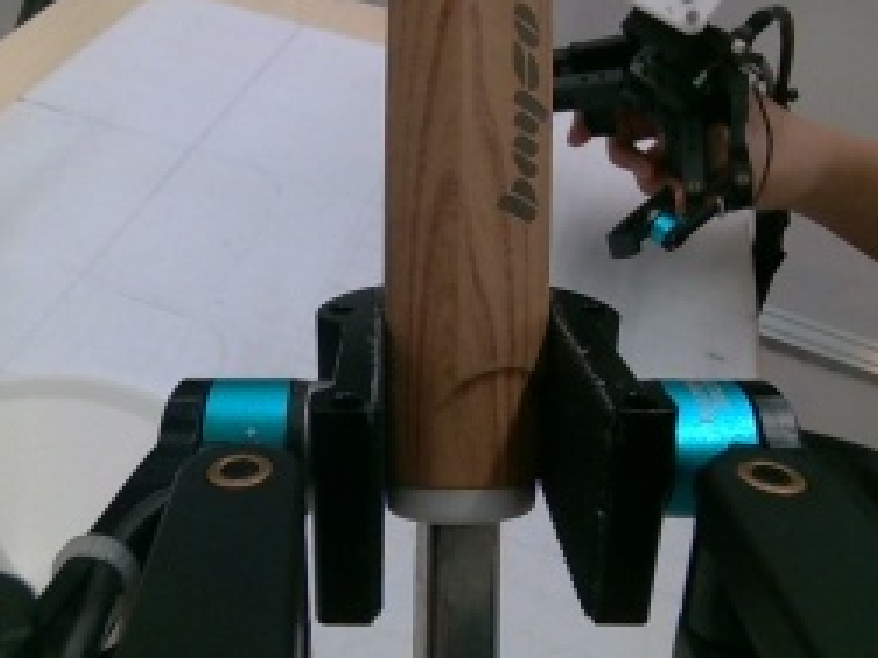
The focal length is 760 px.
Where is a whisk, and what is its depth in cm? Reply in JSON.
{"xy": [470, 194], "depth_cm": 9.2}
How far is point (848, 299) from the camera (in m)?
1.538
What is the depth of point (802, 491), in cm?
6.8
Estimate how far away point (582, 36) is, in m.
2.075
